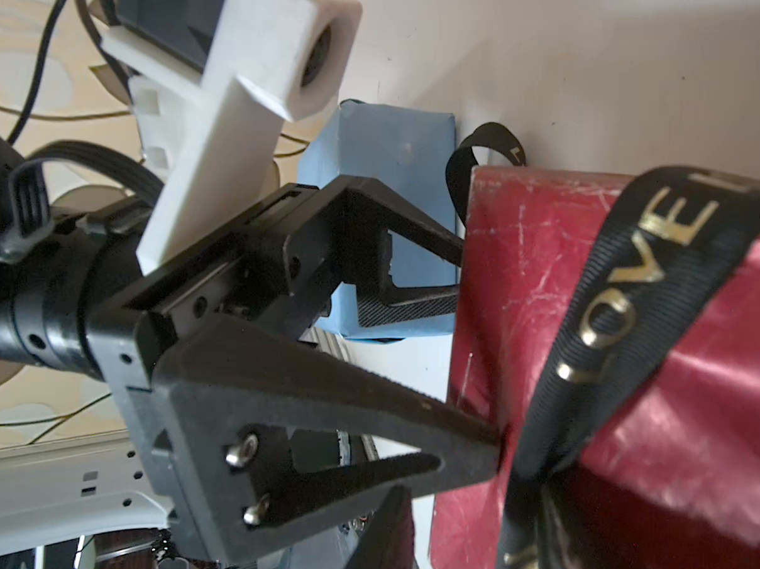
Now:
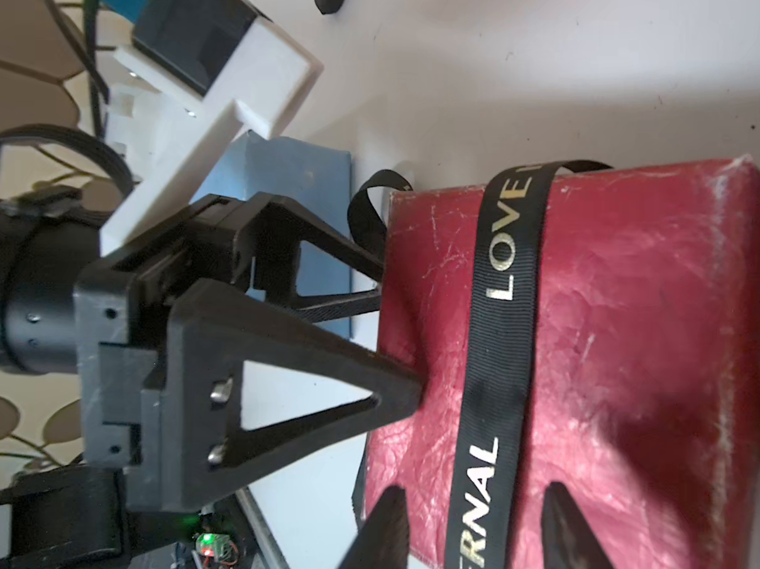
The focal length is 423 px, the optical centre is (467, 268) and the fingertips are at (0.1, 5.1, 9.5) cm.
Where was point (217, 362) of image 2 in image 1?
[220, 425]
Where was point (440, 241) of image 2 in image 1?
[528, 264]
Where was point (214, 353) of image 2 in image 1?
[214, 417]
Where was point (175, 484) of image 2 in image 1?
[216, 541]
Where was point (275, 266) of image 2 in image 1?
[360, 259]
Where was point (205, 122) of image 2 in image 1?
[209, 111]
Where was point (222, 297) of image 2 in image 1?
[228, 343]
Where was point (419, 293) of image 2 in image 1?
[497, 329]
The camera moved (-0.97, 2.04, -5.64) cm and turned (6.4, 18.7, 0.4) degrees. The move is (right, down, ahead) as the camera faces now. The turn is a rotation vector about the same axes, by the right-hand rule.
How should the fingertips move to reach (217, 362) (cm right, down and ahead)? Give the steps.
In image 1: (220, 425)
Lens distortion: small
With the camera's turn undone = (220, 425) rotated by (-6.4, -18.7, -0.4) degrees = (-45, 548)
Disparity in x = -45 − 217 = -262 px
Pixels from centre = -45 − 467 = -512 px
Depth = (focal length × move right − pixels from centre × move ahead) / disparity = (423 × (-0.97) − (-512) × (-5.64)) / (-262) = (-410.31 − 2887.68) / (-262) = -3297.99 / (-262) = 12.6 cm
Right of the camera ≈ -7.5 cm
Down from the camera ≈ 2.6 cm
From the fingertips = (right, down, depth) − fingertips = (-7.5, 2.6, 12.6) − (0.1, 5.1, 9.5) = (-7.6, -2.5, 3.1) cm
Would closing now pinch that exact spot? no
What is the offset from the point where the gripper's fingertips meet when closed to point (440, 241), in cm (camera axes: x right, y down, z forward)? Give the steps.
In image 1: (528, 264)
Lens distortion: small
With the camera's turn undone = (528, 264) rotated by (-6.4, -18.7, -0.4) degrees = (389, 312)
Disparity in y = 312 − 241 = 71 px
Pixels from centre = 312 − 268 = 44 px
Depth = (focal length × move down − pixels from centre × move ahead) / disparity = (423 × 2.04 − 44 × (-5.64)) / 71 = (862.92 − (-248.16)) / 71 = 1111.08 / 71 = 15.6 cm
Right of the camera = (x − centre x) × depth / focal length = (440 − 467) × 15.6 / 423 = -1.0 cm
Down from the camera = (y − centre y) × depth / focal length = (241 − 268) × 15.6 / 423 = -1.0 cm
From the fingertips = (right, down, depth) − fingertips = (-1.0, -1.0, 15.6) − (0.1, 5.1, 9.5) = (-1.1, -6.1, 6.1) cm
Would closing now pinch that exact spot? no
